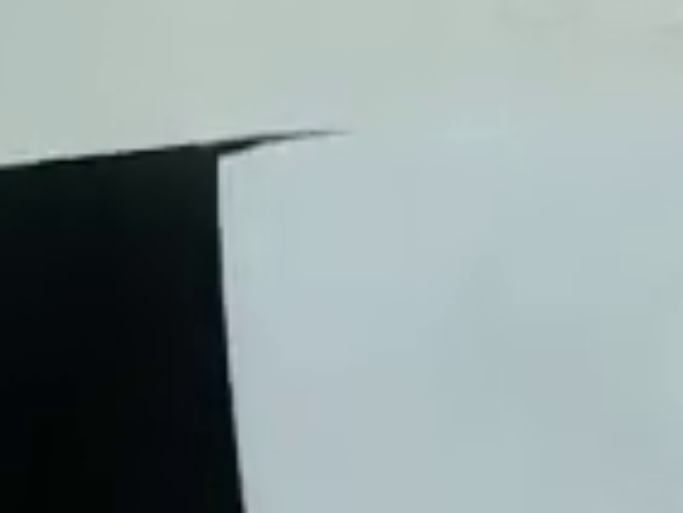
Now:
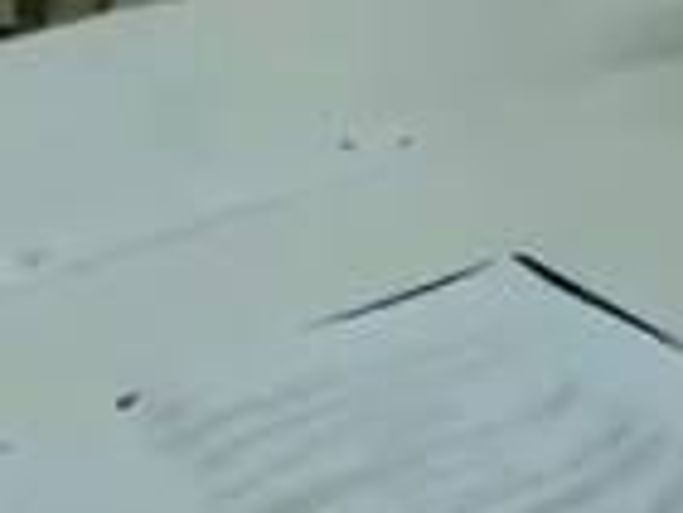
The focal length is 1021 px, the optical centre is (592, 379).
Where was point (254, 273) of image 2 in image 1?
out of view
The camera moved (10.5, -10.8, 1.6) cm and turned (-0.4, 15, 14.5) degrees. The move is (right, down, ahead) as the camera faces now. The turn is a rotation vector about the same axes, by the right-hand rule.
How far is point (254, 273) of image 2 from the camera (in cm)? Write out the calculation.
In image 1: out of view, so can't triangulate
Depth ~ 45.1 cm
